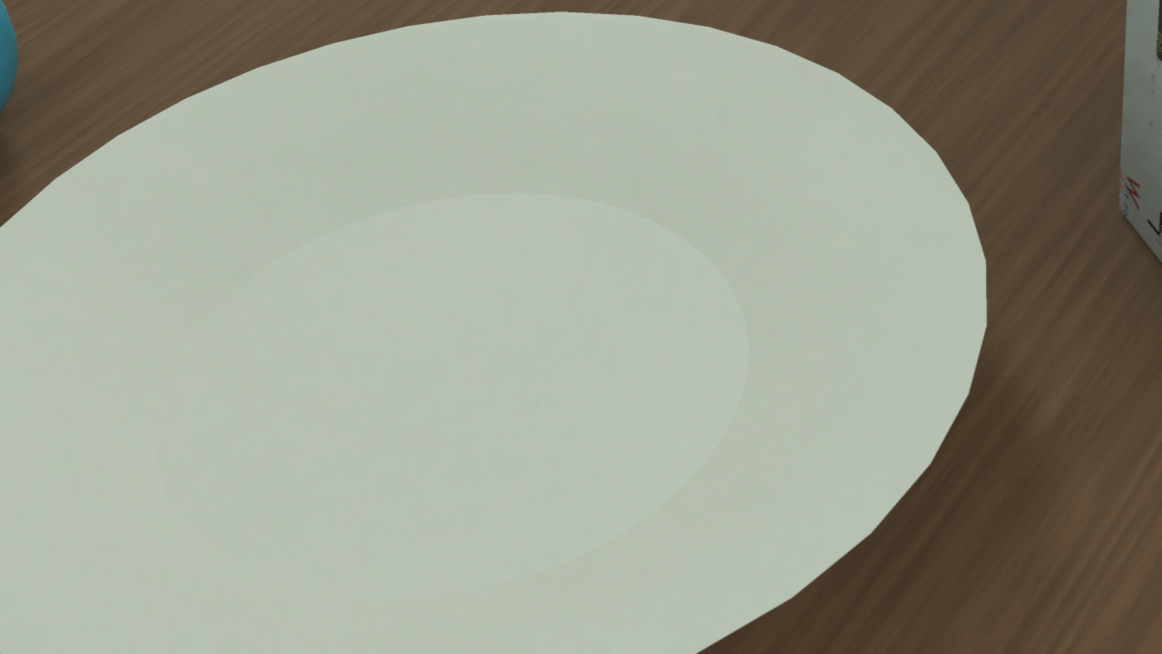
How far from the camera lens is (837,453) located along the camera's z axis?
11.60 inches

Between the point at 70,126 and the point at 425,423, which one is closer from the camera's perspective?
the point at 425,423

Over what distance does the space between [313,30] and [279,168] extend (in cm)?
7.2

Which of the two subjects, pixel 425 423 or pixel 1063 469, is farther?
pixel 425 423

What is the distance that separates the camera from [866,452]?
0.954ft

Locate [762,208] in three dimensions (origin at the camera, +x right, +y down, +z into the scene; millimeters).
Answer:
(33, -21, 352)

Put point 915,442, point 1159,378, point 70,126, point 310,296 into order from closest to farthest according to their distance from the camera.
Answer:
point 915,442 → point 1159,378 → point 310,296 → point 70,126

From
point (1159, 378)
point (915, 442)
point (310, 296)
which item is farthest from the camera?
point (310, 296)

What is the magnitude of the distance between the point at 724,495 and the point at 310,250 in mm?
110

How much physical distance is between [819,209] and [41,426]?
5.48 inches

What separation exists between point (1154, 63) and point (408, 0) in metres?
0.187

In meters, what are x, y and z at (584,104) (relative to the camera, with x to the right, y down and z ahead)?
(0.001, -0.043, 0.381)

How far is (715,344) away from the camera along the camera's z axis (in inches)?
13.14

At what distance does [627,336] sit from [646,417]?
2.1 cm

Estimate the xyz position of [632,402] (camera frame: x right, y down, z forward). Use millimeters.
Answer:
(9, 13, 325)

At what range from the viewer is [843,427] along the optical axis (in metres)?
0.300

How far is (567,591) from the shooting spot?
0.289 meters

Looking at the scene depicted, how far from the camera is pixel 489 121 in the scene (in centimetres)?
38.4

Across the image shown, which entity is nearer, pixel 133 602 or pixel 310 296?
pixel 133 602

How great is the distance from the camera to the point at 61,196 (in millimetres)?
370

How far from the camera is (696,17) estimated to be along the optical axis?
42.3 centimetres

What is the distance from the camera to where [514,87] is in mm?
387

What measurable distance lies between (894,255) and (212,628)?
127 mm
